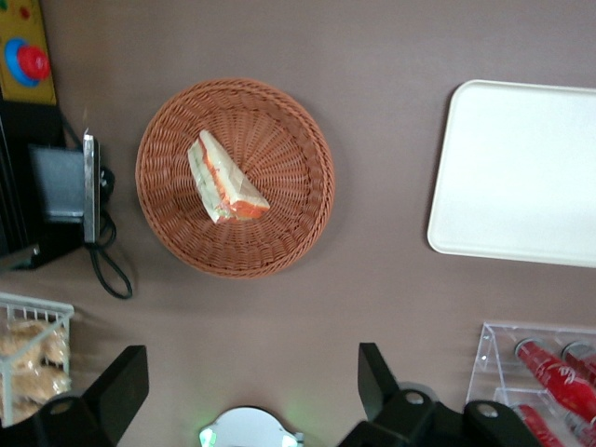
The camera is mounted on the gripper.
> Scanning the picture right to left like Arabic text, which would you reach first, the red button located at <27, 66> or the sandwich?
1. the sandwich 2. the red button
1.
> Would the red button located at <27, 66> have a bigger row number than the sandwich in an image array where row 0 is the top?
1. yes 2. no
2.
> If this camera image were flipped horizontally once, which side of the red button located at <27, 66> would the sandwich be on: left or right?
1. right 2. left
2.
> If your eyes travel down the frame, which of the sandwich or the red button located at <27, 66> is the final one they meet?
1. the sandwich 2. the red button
1.
